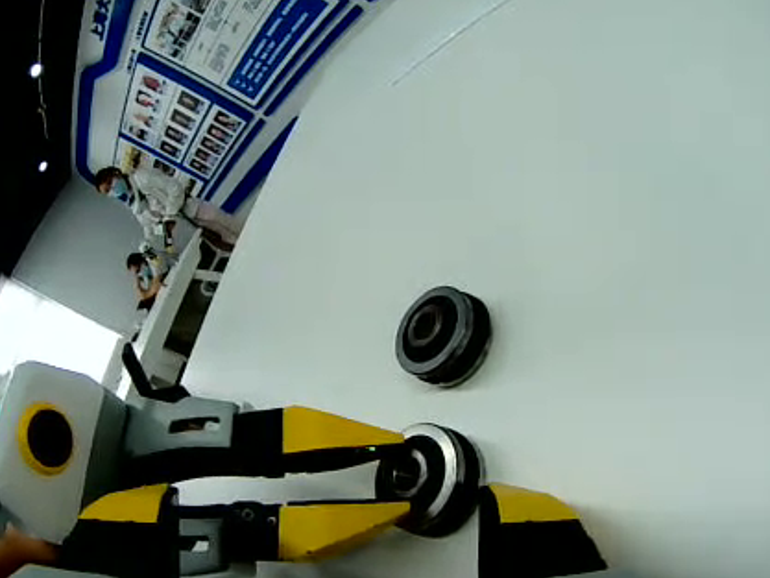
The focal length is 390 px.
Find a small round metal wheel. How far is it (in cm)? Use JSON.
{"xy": [442, 338], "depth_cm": 15.1}
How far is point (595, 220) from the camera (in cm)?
12.9
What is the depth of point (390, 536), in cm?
14.6
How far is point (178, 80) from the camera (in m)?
2.358
